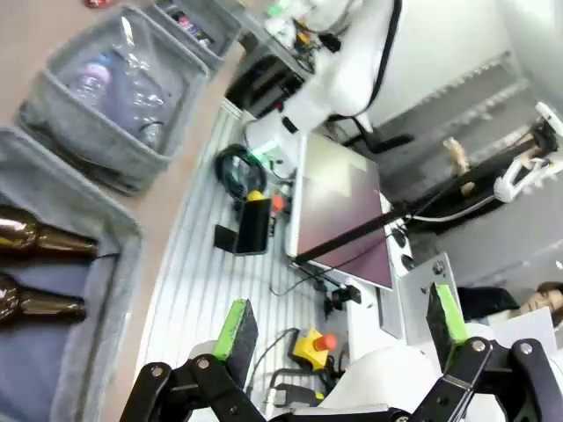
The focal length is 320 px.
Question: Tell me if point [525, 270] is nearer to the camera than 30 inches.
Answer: no

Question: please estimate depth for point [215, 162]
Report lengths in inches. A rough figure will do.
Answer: 32 inches

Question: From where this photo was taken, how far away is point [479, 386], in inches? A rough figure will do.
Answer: 3 inches

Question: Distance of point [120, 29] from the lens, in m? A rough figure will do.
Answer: 0.45 meters

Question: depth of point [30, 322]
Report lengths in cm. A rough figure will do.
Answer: 22 centimeters

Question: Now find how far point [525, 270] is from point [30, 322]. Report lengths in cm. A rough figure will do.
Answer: 276 centimeters

